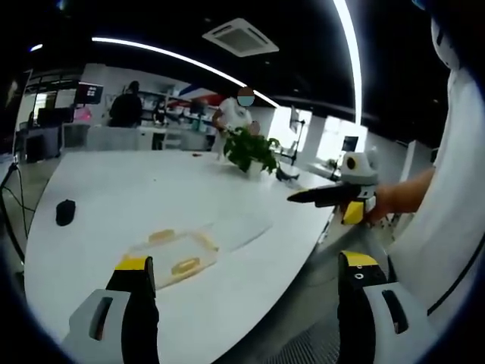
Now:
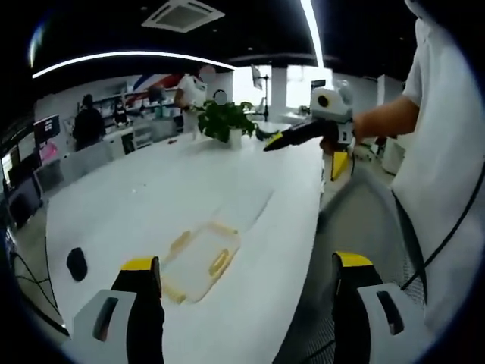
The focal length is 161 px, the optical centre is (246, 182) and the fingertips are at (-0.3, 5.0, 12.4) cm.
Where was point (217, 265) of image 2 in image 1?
[182, 267]
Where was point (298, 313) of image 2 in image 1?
[250, 338]
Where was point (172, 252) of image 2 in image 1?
[150, 241]
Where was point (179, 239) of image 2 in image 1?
[160, 232]
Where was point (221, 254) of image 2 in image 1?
[190, 260]
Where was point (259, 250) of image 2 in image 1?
[231, 272]
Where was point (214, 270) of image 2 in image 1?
[177, 270]
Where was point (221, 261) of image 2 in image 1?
[188, 266]
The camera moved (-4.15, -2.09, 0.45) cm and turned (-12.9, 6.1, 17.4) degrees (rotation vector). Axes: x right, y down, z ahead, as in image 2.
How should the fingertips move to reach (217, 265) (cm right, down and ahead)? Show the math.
Same point in image 1: (182, 267)
Lens distortion: noticeable, but triangulation still works here
With the camera's turn undone = (182, 267) rotated by (12.9, -6.1, -17.4) degrees = (191, 244)
Disparity in x = 191 - 217 = -26 px
Pixels from centre = 191 - 246 = -55 px
Depth = (focal length * move right - pixels from centre * move ahead) / disparity = (161 * (-4.15) - (-55) * 0.45) / (-26) = (-668.15 - (-24.75)) / (-26) = -643.4 / (-26) = 24.7 cm
Right of the camera ~ -5.0 cm
Down from the camera ~ 14.0 cm
Offset = (right, down, depth) - fingertips = (-5.0, 14.0, 24.7) - (-0.3, 5.0, 12.4) = (-4.7, 9.0, 12.3) cm
If I closed now, would that point be between the fingertips? no
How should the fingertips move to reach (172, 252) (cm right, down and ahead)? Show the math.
Same point in image 1: (150, 241)
Lens distortion: too large to triangulate
Depth by eye ~ 28.4 cm
Right of the camera ~ -15.2 cm
Down from the camera ~ 14.2 cm
Offset = (right, down, depth) - fingertips = (-15.2, 14.2, 28.4) - (-0.3, 5.0, 12.4) = (-14.9, 9.2, 16.0) cm
If I closed now, would that point be between the fingertips? no
